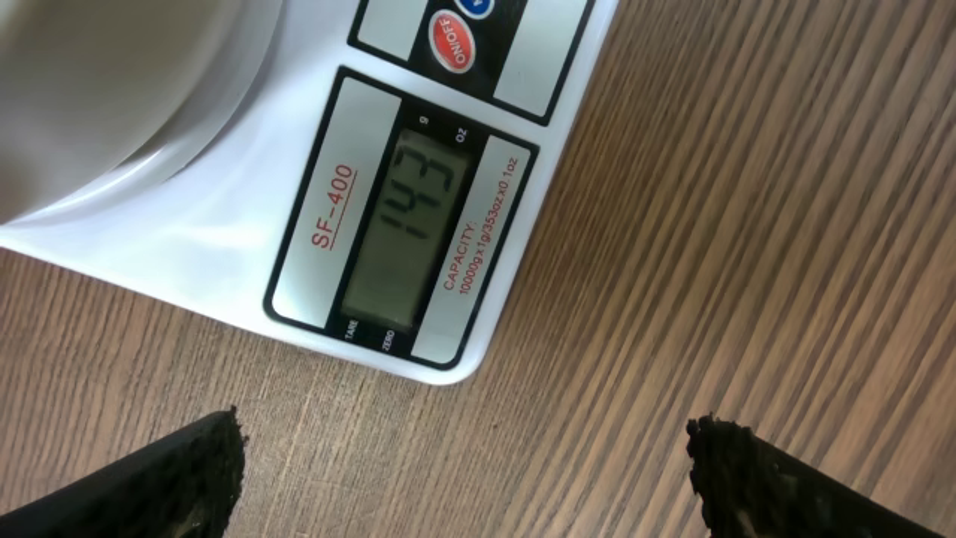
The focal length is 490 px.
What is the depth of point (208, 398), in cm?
15.3
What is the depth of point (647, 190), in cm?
15.0
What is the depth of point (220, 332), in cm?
15.1
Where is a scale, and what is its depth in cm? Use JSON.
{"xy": [333, 233], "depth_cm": 12.7}
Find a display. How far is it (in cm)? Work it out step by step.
Pixel: (386, 289)
Edge pixels: (375, 321), (436, 143)
Size in pixels = √((436 − 375)² + (321 − 143)²) = 188 px
Real size ≈ 5.1 cm
Distance from the camera = focal length × real size ÷ size in pixels = 490 × 5.1 ÷ 188 = 13.3 cm
